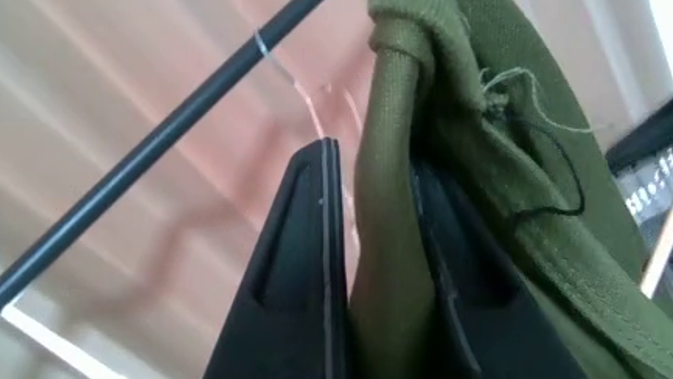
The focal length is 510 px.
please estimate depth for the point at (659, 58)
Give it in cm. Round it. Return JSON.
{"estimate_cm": 126}
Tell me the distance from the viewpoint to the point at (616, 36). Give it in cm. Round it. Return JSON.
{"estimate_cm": 116}
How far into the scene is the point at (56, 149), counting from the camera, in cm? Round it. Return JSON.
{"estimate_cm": 55}
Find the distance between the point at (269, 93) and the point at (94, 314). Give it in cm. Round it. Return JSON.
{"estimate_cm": 35}
